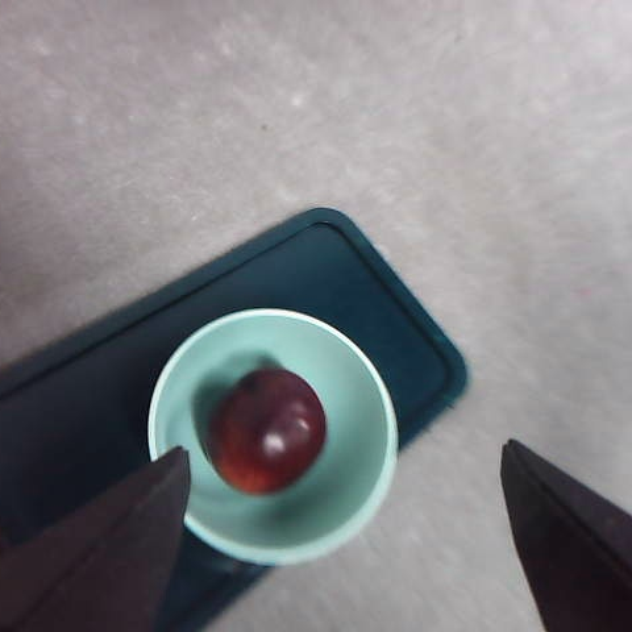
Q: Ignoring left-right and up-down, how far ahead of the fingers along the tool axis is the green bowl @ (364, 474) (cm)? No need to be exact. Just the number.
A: 16
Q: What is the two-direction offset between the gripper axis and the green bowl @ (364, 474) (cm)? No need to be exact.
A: 1 right, 12 down
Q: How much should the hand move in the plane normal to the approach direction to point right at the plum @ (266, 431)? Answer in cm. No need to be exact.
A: 4 left, 9 down
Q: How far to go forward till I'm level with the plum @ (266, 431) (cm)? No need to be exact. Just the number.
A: 15
